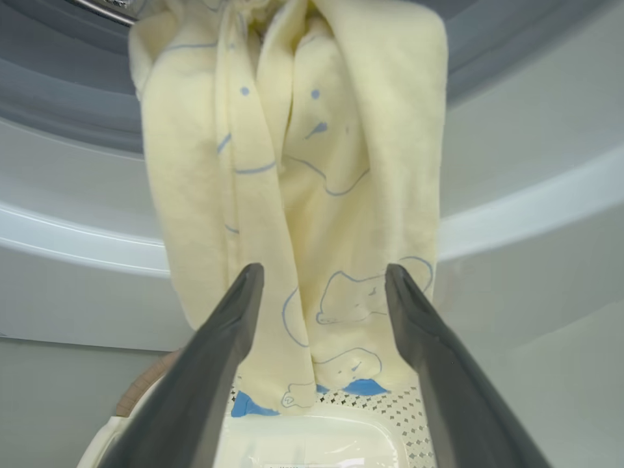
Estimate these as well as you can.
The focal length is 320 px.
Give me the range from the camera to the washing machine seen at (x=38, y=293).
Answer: Roughly 23.6 cm.
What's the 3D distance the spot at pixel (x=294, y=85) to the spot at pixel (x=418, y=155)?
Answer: Roughly 5.1 cm.
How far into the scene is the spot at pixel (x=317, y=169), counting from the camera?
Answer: Roughly 13.0 cm.
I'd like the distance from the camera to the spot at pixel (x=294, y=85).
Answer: Roughly 11.2 cm.
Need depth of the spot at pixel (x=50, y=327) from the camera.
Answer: Roughly 29.4 cm.
